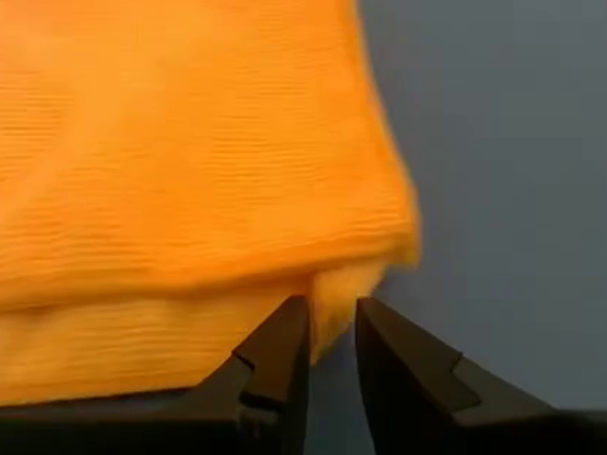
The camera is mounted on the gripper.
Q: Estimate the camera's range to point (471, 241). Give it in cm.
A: Depth: 15.8 cm.
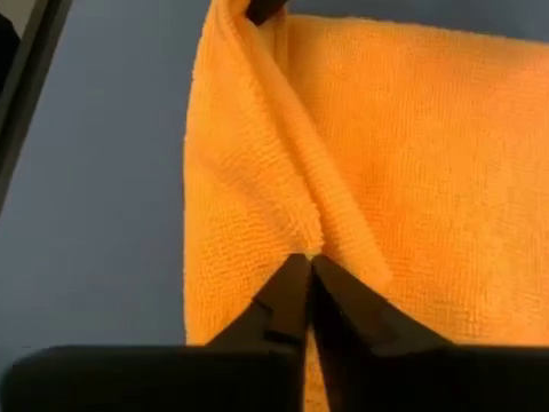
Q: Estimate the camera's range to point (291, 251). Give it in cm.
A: Depth: 11.0 cm.
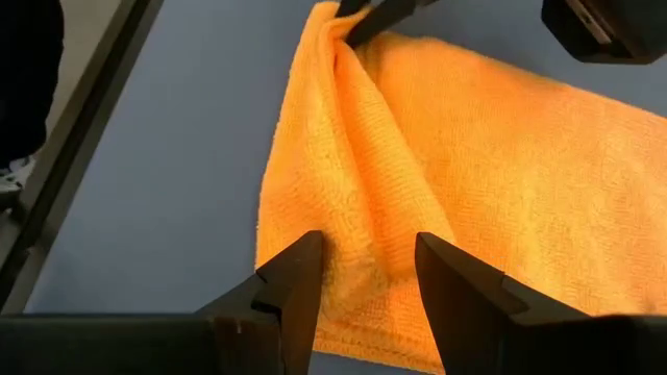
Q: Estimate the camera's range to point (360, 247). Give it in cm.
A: Depth: 11.4 cm.
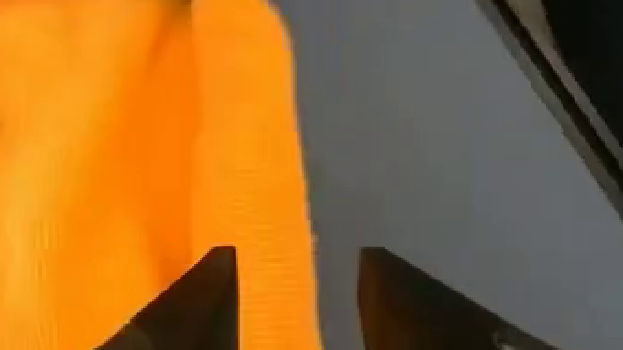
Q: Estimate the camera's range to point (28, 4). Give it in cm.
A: Depth: 19.6 cm.
